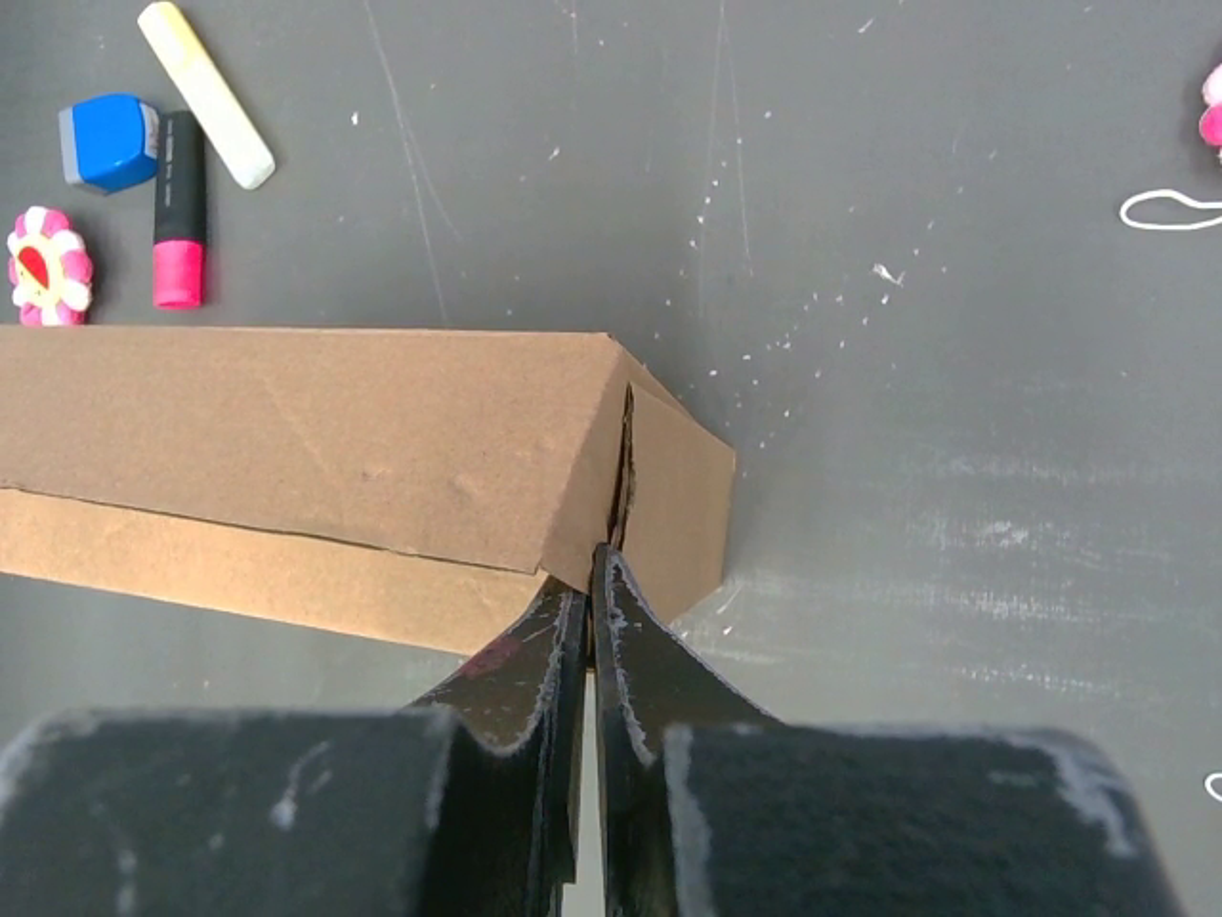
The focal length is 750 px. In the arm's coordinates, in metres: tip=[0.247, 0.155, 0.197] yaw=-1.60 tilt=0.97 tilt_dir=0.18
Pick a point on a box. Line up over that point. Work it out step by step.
Box: at (388, 486)
Where the gripper would land: (690, 545)
Gap right in the image ≈ -0.039 m
Gap up in the image ≈ 0.016 m
Image right, in the arm's axes = (cos(yaw), sin(yaw)) = (cos(-1.60), sin(-1.60)) = (-0.029, -1.000)
Image up, in the arm's axes = (-sin(yaw), cos(yaw)) = (1.000, -0.029)
Move = gap right * image right + gap up * image up = -0.039 * (-0.029, -1.000) + 0.016 * (1.000, -0.029) = (0.017, 0.039) m
Goal = tip + move = (0.247, 0.155) + (0.017, 0.039) = (0.264, 0.194) m
Distance to move = sqrt(0.017^2 + 0.039^2) = 0.043 m
Lined up before moving (within 0.02 m)? 0.043 >= 0.02, so no
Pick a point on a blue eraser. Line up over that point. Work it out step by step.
Blue eraser: at (107, 132)
Where the gripper would land: (690, 545)
Gap right in the image ≈ -0.325 m
Gap up in the image ≈ 0.214 m
Image right, in the arm's axes = (cos(yaw), sin(yaw)) = (cos(-1.60), sin(-1.60)) = (-0.029, -1.000)
Image up, in the arm's axes = (-sin(yaw), cos(yaw)) = (1.000, -0.029)
Move = gap right * image right + gap up * image up = -0.325 * (-0.029, -1.000) + 0.214 * (1.000, -0.029) = (0.223, 0.319) m
Goal = tip + move = (0.247, 0.155) + (0.223, 0.319) = (0.470, 0.474) m
Distance to move = sqrt(0.223^2 + 0.319^2) = 0.389 m
Lined up before moving (within 0.02 m)? 0.389 >= 0.02, so no
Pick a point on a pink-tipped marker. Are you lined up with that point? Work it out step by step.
Pink-tipped marker: at (180, 211)
Where the gripper would land: (690, 545)
Gap right in the image ≈ -0.282 m
Gap up in the image ≈ 0.169 m
Image right, in the arm's axes = (cos(yaw), sin(yaw)) = (cos(-1.60), sin(-1.60)) = (-0.029, -1.000)
Image up, in the arm's axes = (-sin(yaw), cos(yaw)) = (1.000, -0.029)
Move = gap right * image right + gap up * image up = -0.282 * (-0.029, -1.000) + 0.169 * (1.000, -0.029) = (0.177, 0.277) m
Goal = tip + move = (0.247, 0.155) + (0.177, 0.277) = (0.424, 0.432) m
Distance to move = sqrt(0.177^2 + 0.277^2) = 0.329 m
Lined up (within 0.02 m)? 0.329 >= 0.02, so no
